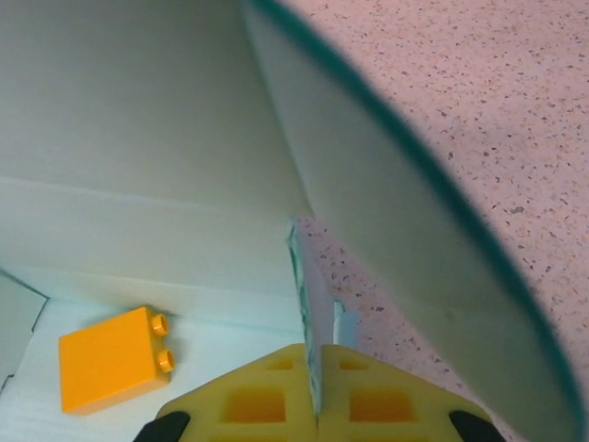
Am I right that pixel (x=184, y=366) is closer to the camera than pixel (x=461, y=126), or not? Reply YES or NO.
YES.
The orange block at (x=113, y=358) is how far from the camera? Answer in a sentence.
Its depth is about 16.8 cm.
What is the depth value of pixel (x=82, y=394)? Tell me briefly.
Approximately 16.3 cm.
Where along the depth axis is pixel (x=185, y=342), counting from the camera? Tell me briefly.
18.4 cm, roughly.
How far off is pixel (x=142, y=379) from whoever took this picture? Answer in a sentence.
Pixel (x=142, y=379) sits about 16.6 cm away.
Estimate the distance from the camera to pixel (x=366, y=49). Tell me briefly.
Somewhere near 28.3 cm.
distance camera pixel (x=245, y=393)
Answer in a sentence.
Pixel (x=245, y=393) sits about 7.2 cm away.
